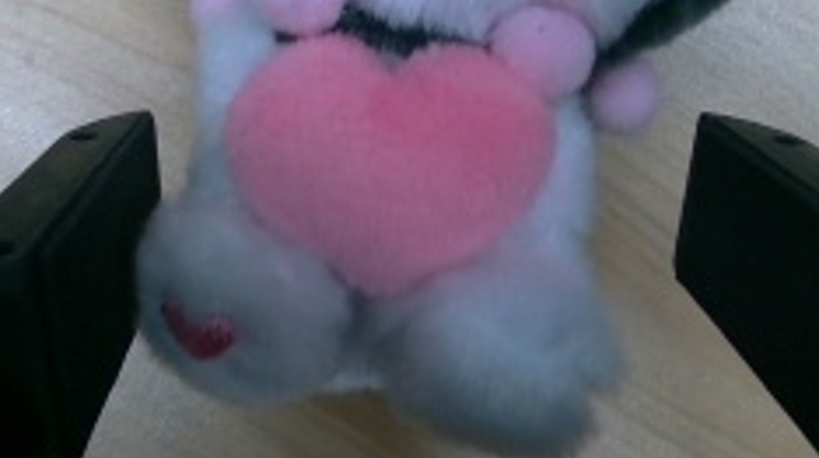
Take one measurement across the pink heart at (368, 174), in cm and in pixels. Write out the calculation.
Real size: about 2.4 cm
Endpoints: (316, 251), (456, 46)
Size in pixels = sqrt((456 - 316)^2 + (251 - 46)^2) = 248 px
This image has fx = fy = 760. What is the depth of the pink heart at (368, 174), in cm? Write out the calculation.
Distance from the camera = focal length * real size / size in pixels = 760 * 2.4 / 248 = 7.4 cm
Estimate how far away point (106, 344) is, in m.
0.080
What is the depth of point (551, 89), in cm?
7.5
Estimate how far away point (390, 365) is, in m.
0.075
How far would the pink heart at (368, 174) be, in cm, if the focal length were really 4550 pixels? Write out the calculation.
Distance from the camera = focal length * real size / size in pixels = 4550 * 2.4 / 248 = 44.0 cm
